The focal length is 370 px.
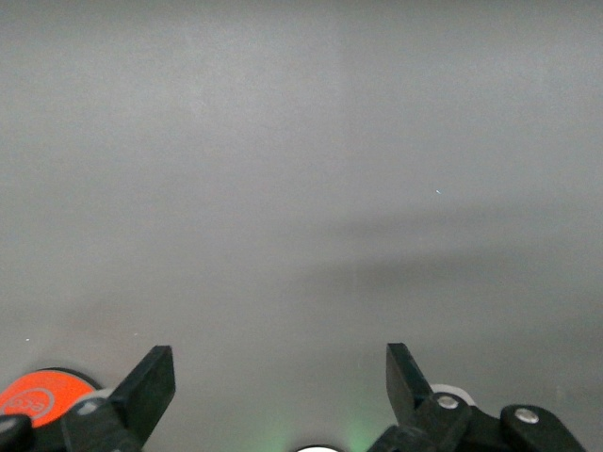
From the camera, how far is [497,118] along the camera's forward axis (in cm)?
53.6

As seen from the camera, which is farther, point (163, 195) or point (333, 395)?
point (333, 395)

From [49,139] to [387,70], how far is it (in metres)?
0.505

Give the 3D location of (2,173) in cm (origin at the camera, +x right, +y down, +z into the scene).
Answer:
(-45.6, -8.5, 54.6)

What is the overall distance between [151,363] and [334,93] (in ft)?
1.551

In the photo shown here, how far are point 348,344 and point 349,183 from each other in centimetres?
27.6

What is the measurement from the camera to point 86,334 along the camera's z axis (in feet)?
2.014

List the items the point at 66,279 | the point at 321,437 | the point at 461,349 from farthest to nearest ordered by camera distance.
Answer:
1. the point at 321,437
2. the point at 461,349
3. the point at 66,279

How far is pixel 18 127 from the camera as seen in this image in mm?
530

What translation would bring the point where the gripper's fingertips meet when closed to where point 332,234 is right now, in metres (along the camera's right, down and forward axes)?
(0.054, -0.056, 0.412)

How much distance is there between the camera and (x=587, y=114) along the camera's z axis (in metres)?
0.537

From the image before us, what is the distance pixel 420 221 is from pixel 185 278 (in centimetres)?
38.8

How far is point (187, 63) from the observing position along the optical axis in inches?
20.13

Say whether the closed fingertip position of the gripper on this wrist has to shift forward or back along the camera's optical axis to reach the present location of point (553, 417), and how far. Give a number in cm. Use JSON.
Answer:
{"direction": "back", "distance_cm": 6.8}

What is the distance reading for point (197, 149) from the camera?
0.541m

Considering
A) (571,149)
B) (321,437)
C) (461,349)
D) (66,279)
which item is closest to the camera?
(571,149)

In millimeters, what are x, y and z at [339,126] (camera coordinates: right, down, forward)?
(52, -152, 536)

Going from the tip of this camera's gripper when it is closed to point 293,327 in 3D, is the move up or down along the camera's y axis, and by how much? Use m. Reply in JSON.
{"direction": "down", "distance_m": 0.102}

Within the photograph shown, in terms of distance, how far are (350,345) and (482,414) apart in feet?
1.768

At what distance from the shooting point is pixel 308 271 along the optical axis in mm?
591

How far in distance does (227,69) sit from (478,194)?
41.9cm

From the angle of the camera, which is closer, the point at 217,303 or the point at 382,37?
the point at 382,37

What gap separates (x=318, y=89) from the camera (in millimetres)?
523

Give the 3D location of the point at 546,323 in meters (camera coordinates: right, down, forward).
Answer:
(0.416, 0.160, 0.621)

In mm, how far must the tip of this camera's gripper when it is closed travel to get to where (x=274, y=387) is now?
528

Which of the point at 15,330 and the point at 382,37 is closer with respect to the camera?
the point at 382,37

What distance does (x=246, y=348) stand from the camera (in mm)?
624
